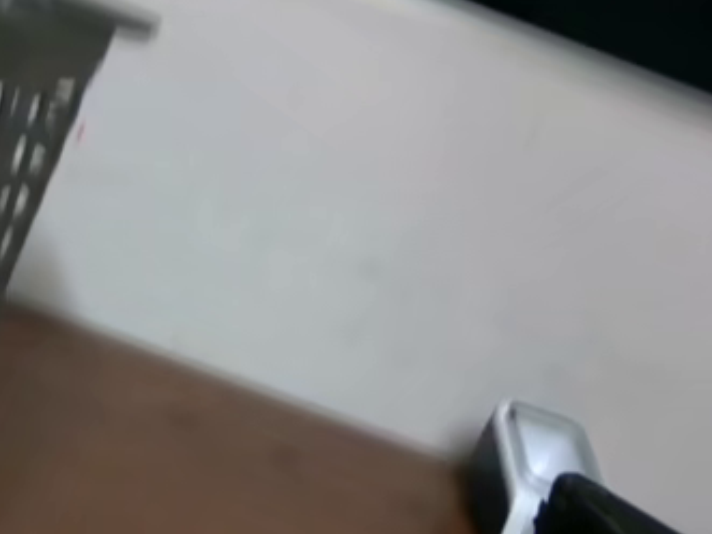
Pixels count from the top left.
What's the camera depth reading for the scanner at (x=532, y=483)? Measure in cm. Use a full sentence.
Answer: Along the camera's viewing axis, the scanner at (x=532, y=483) is 55.0 cm out.
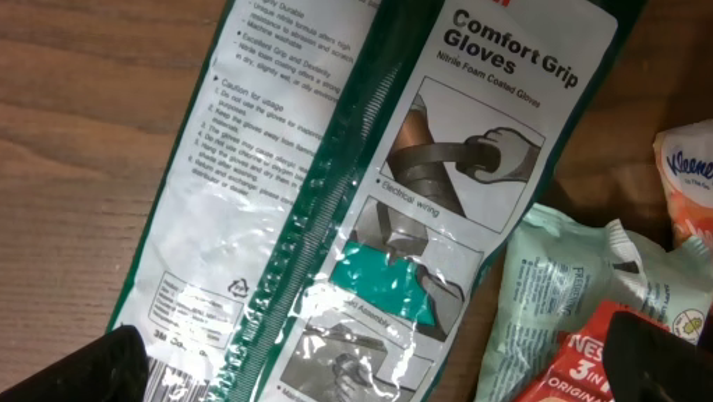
What's the camera depth reading for the printed pack at (x=483, y=154)? Measure in cm. Use a full sentence.
Answer: Along the camera's viewing axis, the printed pack at (x=483, y=154) is 15.9 cm out.
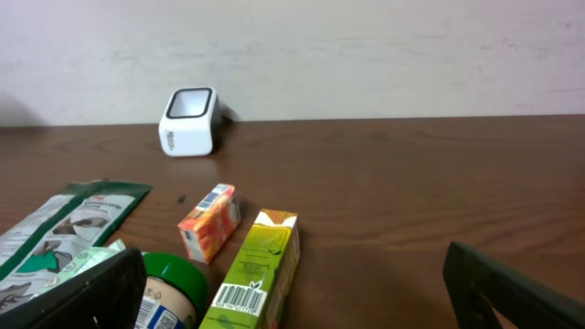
What's the camera depth reading for the green carton at (x=257, y=269)? Measure in cm. Use a full sentence.
Answer: Along the camera's viewing axis, the green carton at (x=257, y=269) is 22.7 cm out.
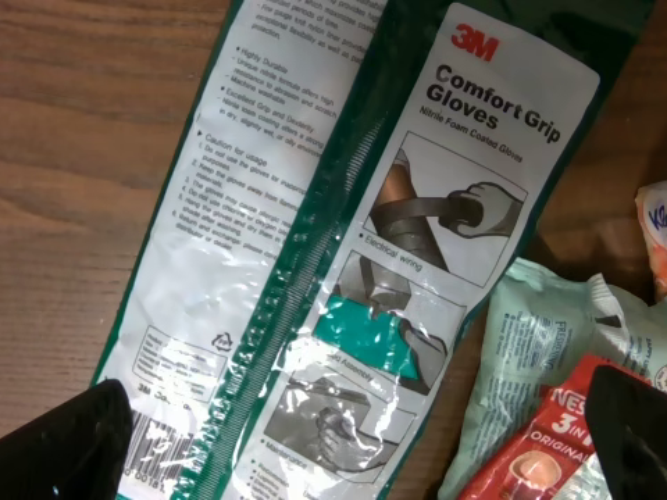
What's the camera depth reading for the spot at (x=407, y=242)? Measure in cm. Use a full sentence.
Answer: Along the camera's viewing axis, the spot at (x=407, y=242) is 16.4 cm out.
